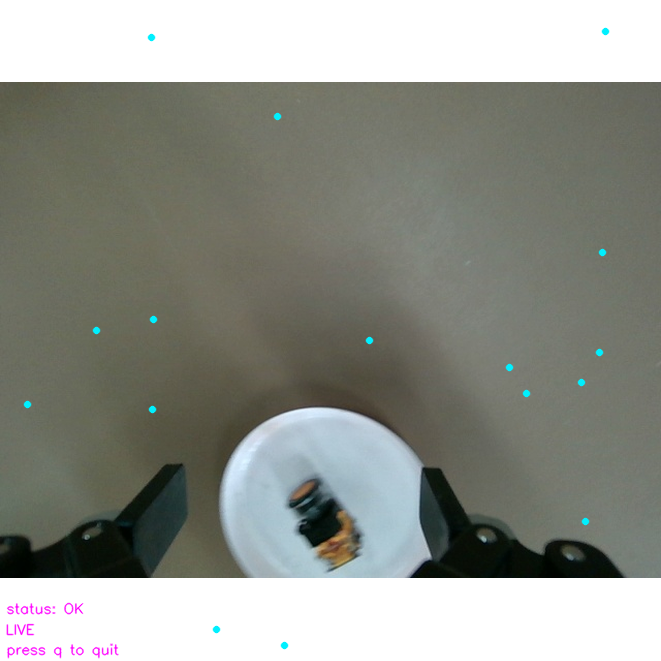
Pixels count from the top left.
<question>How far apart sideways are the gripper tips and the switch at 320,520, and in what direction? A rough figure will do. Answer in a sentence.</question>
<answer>It comes to 2 mm to the right.</answer>
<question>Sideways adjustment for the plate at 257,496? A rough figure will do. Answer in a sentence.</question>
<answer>It's 56 mm to the left.</answer>
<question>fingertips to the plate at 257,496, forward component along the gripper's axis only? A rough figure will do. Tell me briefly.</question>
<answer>Estimated 185 mm.</answer>
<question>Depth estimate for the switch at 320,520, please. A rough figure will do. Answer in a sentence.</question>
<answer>The depth is 325 mm.</answer>
